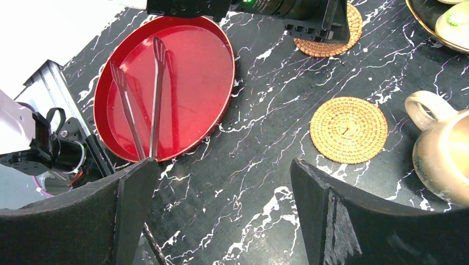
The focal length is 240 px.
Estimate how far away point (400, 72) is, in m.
0.335
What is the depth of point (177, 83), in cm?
45.4
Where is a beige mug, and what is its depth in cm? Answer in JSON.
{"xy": [440, 154], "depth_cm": 22.5}
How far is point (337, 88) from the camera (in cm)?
35.8
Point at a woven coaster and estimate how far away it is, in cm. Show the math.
Location: (349, 124)
Edge pixels: (348, 96), (348, 163)
Size in pixels = 163 - 96 = 67 px
Actual size: about 9.7 cm
Distance from the camera = focal length * actual size / size in pixels = 240 * 9.7 / 67 = 34.7 cm
